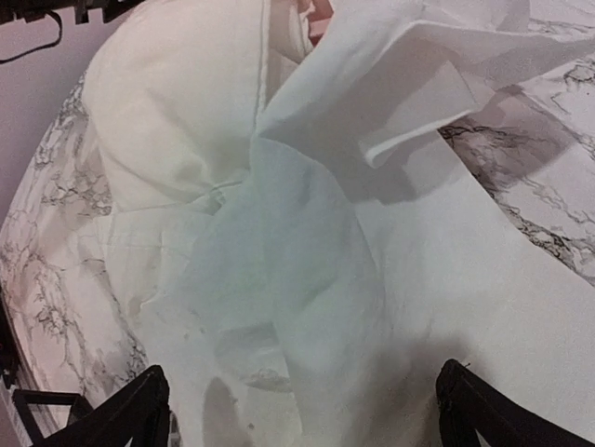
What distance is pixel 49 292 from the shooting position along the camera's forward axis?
0.28 meters

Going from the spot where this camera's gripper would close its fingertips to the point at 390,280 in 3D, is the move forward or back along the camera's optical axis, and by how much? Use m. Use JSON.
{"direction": "forward", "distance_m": 0.063}

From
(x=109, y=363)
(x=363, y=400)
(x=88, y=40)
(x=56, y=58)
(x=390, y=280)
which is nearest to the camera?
(x=363, y=400)

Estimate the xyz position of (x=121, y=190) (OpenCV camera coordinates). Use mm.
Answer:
(-107, -19, 170)

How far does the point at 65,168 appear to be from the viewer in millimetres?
355

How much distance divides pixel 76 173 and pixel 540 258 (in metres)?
0.46

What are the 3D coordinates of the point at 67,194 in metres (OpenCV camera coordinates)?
(-0.293, -0.035, 0.327)

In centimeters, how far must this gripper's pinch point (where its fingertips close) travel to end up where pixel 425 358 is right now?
7.9

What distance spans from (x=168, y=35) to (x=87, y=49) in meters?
0.58

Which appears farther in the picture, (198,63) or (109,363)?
(109,363)

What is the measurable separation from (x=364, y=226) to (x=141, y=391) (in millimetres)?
130

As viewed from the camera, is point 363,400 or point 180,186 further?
point 180,186

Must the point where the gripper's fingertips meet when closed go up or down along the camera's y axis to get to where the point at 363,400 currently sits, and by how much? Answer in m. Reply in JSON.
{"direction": "down", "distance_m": 0.035}

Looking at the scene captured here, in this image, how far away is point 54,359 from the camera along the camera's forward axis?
9.69 inches

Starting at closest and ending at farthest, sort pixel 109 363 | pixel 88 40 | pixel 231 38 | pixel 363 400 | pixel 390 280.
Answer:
pixel 231 38 < pixel 363 400 < pixel 390 280 < pixel 109 363 < pixel 88 40

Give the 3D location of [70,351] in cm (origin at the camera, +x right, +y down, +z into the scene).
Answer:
(-22.6, 12.8, 23.9)

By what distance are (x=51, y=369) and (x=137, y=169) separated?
0.901 ft

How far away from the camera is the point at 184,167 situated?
152mm

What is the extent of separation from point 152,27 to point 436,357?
221 millimetres

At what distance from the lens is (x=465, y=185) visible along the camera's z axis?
15.7cm

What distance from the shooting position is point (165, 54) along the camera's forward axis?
5.05 inches

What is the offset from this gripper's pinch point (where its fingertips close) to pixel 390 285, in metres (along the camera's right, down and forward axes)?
(0.046, -0.020, 0.063)

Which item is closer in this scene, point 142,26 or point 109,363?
point 142,26

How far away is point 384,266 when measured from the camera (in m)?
0.16

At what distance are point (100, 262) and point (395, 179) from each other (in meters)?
0.26

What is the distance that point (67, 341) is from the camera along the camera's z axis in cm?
24.4

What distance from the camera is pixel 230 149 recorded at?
0.463 ft
